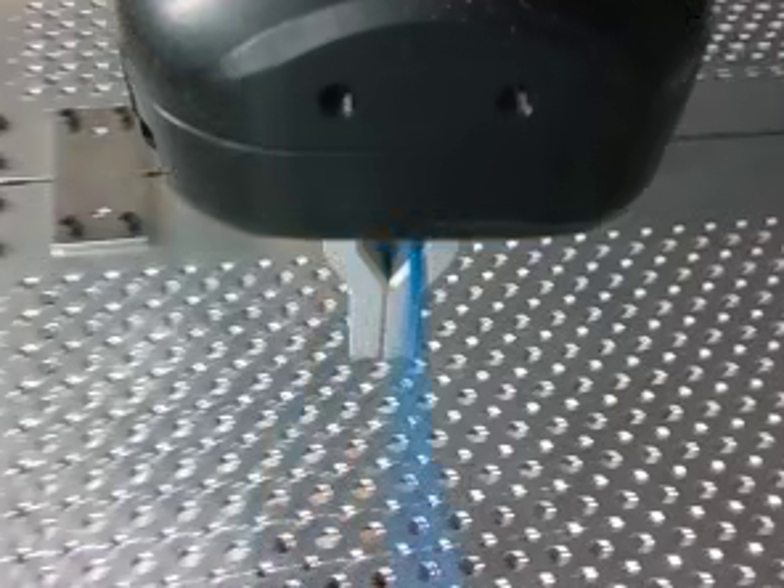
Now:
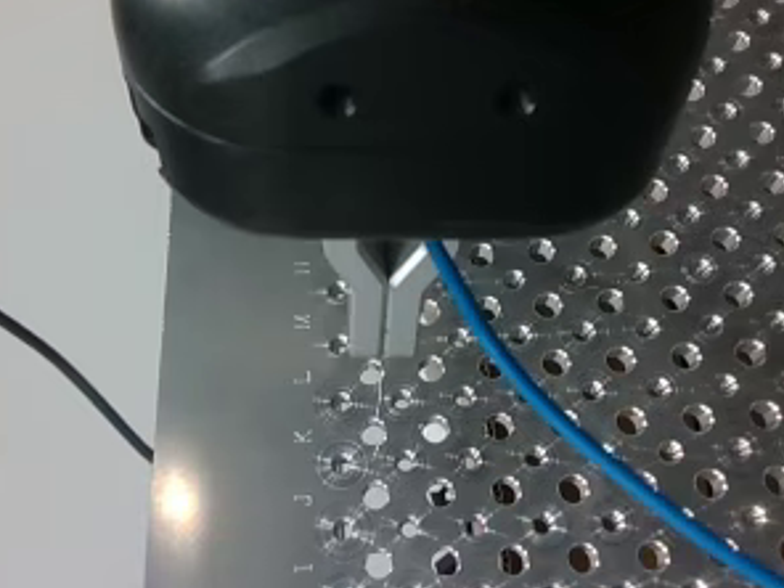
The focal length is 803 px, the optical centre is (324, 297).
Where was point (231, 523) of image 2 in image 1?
out of view
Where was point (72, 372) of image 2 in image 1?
out of view
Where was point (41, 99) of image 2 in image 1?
out of view
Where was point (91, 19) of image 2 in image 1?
out of view
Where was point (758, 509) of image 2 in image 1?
out of view
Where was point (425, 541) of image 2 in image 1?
out of view
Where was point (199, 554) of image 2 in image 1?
out of view
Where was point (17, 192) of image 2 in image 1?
out of view
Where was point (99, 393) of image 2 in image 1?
out of view
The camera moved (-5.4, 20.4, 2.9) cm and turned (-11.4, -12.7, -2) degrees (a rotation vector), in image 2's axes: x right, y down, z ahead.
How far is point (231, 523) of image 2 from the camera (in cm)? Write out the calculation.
Same point in image 1: out of view, so can't triangulate
Depth by eye ≈ 25.4 cm
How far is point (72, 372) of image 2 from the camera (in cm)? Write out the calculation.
Same point in image 1: out of view, so can't triangulate
Depth by eye ≈ 29.9 cm
